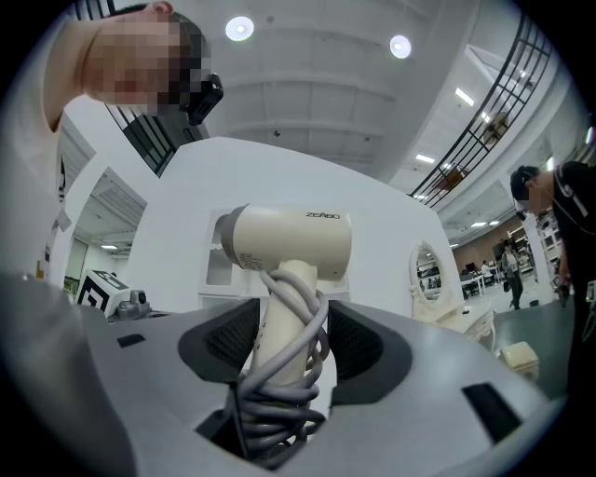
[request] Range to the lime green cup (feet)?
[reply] Not in the image
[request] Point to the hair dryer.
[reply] [290, 243]
